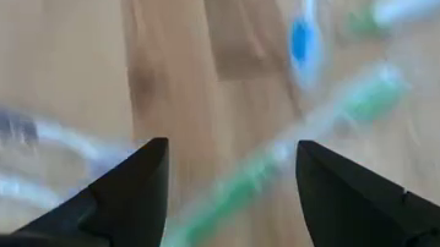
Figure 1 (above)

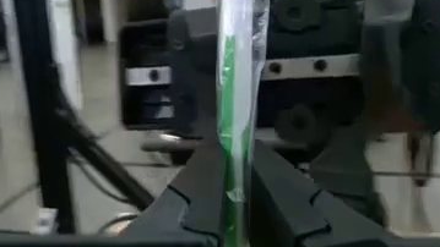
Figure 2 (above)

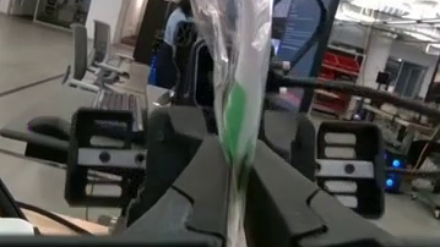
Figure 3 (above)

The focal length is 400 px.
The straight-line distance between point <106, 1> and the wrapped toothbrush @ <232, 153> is 5481 mm.
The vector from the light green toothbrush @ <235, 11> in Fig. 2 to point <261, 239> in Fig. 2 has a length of 50 mm.
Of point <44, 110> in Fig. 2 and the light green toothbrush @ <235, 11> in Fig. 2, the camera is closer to the light green toothbrush @ <235, 11> in Fig. 2.
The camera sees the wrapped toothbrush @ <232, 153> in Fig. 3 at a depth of 93 mm.
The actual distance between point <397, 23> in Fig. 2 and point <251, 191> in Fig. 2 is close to 105 mm.
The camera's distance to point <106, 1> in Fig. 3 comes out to 5099 mm.
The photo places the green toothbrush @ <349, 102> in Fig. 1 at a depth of 178 mm.
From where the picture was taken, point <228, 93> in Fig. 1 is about 185 mm away.
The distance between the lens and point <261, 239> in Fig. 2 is 82 mm.
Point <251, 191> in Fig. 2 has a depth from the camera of 86 mm.
